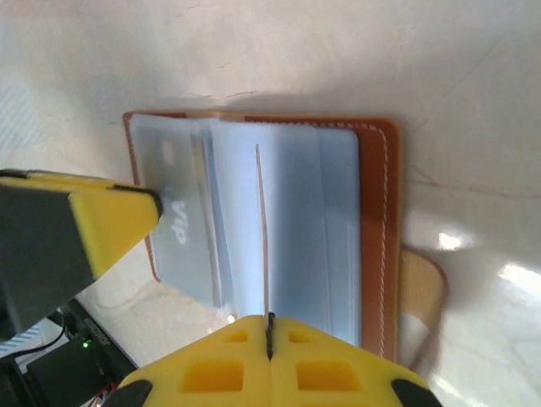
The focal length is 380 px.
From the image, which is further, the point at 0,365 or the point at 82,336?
the point at 82,336

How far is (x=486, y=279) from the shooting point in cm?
10.5

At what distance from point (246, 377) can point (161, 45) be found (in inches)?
5.95

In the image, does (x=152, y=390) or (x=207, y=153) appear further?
(x=207, y=153)

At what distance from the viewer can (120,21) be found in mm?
185

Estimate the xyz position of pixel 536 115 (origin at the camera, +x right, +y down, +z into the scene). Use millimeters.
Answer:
(59, -20, 85)

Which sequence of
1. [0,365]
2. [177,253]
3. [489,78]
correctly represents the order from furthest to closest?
[0,365]
[177,253]
[489,78]

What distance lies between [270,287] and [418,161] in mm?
73

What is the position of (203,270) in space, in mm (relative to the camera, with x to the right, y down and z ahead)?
(-32, 32, 183)

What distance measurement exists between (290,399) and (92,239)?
116 mm

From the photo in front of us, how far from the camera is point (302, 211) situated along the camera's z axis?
128 mm

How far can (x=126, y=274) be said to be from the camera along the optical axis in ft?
0.948

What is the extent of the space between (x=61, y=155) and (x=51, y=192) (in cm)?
19.2

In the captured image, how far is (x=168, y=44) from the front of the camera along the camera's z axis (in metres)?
0.165

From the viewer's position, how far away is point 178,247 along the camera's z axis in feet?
0.635

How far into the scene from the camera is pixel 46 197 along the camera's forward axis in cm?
13.9

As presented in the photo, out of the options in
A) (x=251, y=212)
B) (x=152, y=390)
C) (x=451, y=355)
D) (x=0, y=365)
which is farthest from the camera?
(x=0, y=365)

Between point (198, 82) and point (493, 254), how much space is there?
12.5cm

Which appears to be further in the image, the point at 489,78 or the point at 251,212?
the point at 251,212

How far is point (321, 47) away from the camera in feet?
0.378

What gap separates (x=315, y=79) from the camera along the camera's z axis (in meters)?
0.120

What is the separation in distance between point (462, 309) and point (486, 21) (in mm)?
77

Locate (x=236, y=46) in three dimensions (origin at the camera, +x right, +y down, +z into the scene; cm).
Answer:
(-1.3, -5.8, 13.8)
